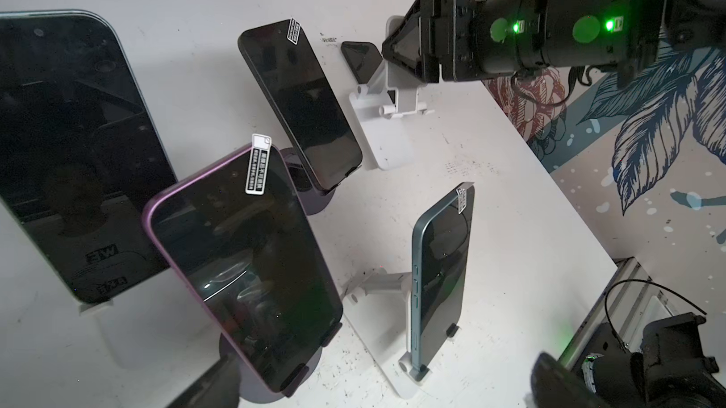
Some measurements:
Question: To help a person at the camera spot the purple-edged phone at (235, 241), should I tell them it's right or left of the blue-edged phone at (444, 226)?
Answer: Left

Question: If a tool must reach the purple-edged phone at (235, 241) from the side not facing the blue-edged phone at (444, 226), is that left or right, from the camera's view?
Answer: Left

